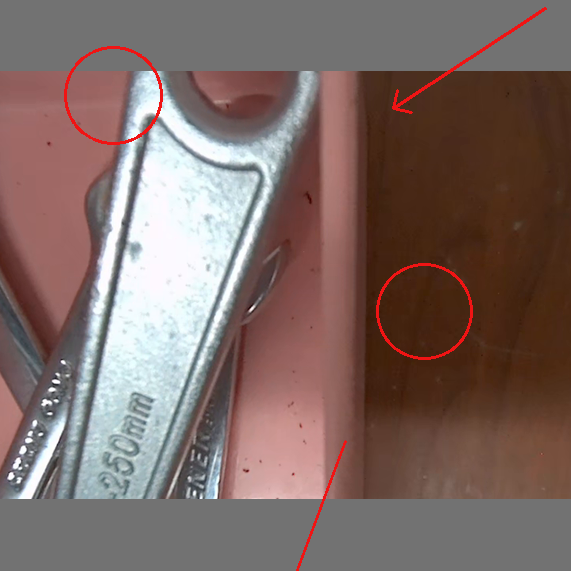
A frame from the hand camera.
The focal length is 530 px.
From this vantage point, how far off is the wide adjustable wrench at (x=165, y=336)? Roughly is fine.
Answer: ~10 cm.
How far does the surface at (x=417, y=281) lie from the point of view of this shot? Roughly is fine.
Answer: ~13 cm.
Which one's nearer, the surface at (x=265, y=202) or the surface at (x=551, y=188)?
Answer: The surface at (x=265, y=202).
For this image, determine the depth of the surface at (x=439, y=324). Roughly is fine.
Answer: ~13 cm.
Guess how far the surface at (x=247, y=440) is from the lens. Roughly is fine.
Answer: ~15 cm.
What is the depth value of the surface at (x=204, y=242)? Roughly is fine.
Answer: ~10 cm.
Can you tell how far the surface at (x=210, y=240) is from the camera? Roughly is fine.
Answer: ~10 cm.
